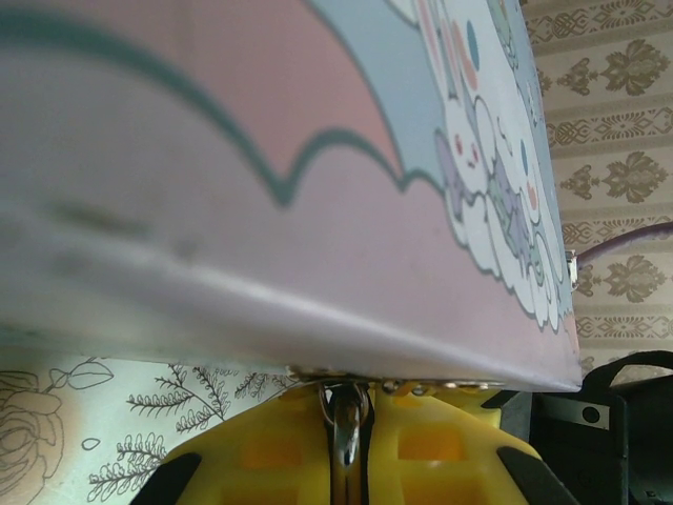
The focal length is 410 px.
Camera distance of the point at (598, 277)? roughly 22.8in
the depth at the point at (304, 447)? roughly 2.6in
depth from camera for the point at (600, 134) roughly 21.6in
